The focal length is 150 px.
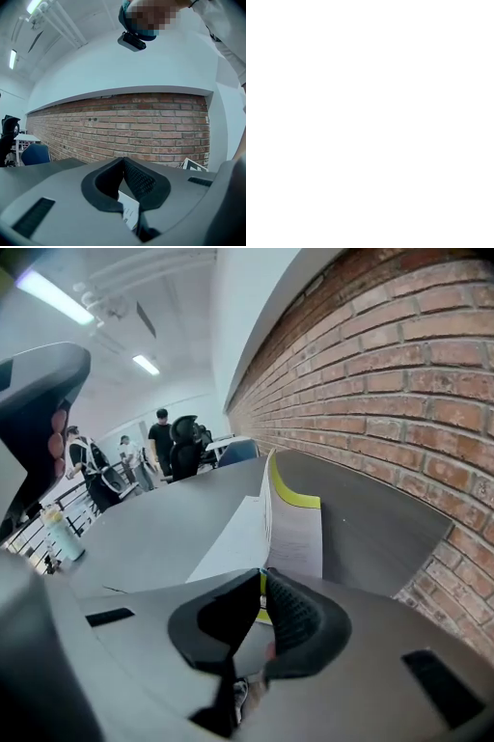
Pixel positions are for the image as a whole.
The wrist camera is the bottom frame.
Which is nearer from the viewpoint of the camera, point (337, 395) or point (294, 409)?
point (337, 395)

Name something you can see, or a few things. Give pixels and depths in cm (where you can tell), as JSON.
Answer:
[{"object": "pale green bottle", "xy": [63, 537]}, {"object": "brick wall", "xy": [416, 393]}, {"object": "book", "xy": [294, 537], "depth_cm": 23.6}, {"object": "grey table", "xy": [144, 537], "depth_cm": 37.9}]

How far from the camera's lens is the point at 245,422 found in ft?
6.75

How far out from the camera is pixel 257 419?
1.44 m

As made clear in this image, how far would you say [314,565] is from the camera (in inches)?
7.44

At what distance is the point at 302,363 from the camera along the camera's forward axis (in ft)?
1.60

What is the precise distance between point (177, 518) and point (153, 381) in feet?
17.26

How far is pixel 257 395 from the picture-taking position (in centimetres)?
119.9

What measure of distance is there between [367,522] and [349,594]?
0.16m

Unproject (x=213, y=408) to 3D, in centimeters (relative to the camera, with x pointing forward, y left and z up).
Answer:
(403.4, 103.5, 258.4)

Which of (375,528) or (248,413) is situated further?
(248,413)

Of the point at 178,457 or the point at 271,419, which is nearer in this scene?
the point at 178,457

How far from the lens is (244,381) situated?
1439 millimetres

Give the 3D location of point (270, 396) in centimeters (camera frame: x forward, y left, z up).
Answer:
(95.0, -15.4, 71.9)

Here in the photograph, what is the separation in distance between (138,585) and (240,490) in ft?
1.24

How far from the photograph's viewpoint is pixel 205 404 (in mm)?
3961

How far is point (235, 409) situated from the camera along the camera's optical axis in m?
2.51

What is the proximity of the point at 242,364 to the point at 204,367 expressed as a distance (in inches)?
150.40
